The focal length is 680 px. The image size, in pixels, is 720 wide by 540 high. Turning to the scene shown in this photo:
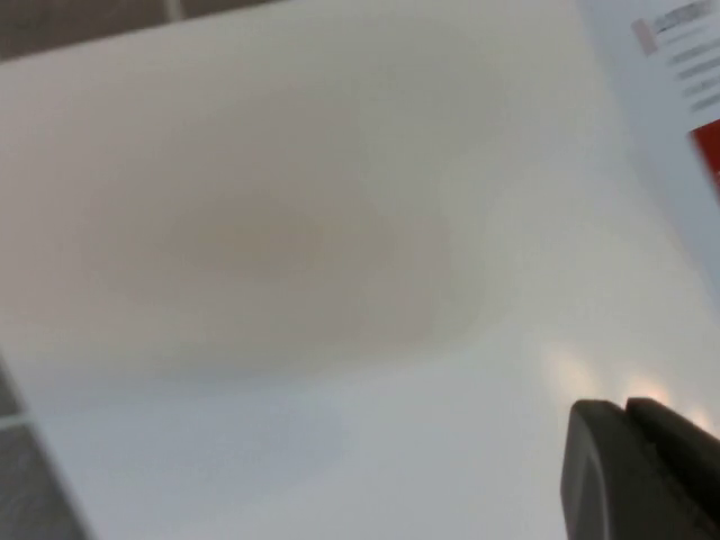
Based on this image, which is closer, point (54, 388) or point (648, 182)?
point (54, 388)

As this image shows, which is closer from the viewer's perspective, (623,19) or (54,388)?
(54,388)

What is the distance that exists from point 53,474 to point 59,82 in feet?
0.358

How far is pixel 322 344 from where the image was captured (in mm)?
210

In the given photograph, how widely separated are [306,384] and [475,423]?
5.8 cm

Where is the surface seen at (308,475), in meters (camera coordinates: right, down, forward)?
(-0.014, 0.059, 0.203)

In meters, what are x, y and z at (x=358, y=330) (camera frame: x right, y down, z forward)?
(0.001, 0.016, 0.215)

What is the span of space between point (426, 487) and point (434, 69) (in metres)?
0.142

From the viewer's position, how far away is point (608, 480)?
0.278 feet

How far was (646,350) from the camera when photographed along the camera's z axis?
9.67 inches

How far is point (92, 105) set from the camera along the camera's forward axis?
198mm

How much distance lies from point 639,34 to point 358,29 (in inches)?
4.55

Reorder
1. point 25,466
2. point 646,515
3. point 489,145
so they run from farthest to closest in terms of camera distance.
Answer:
point 489,145
point 25,466
point 646,515

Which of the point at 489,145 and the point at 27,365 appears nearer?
the point at 27,365

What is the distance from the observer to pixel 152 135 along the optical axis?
0.665ft

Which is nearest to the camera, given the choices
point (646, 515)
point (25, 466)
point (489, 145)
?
point (646, 515)

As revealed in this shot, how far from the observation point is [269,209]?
0.693 ft

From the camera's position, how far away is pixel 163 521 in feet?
0.617

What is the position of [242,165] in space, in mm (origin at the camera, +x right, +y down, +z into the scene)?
(-35, -35, 211)

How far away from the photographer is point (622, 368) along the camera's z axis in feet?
0.793

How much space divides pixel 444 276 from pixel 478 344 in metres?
0.026

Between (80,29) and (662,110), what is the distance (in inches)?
8.23

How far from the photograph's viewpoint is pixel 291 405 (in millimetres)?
205
